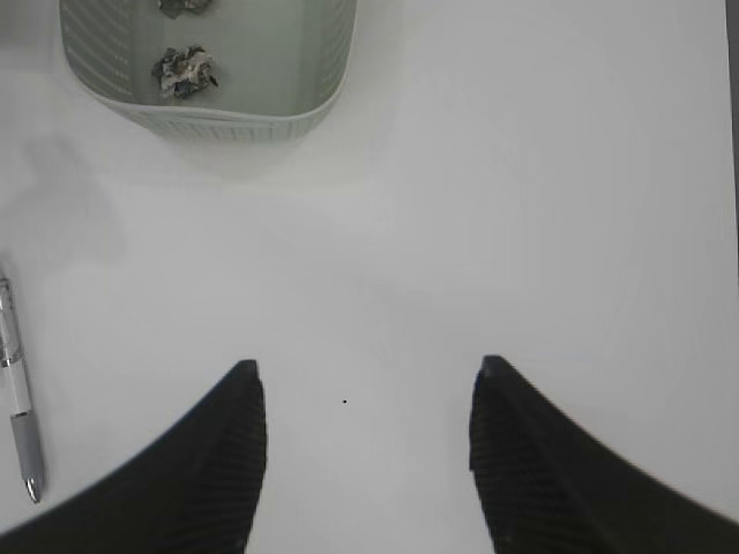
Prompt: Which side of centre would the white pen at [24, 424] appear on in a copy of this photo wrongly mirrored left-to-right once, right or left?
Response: right

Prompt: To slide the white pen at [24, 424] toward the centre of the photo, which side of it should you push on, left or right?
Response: left

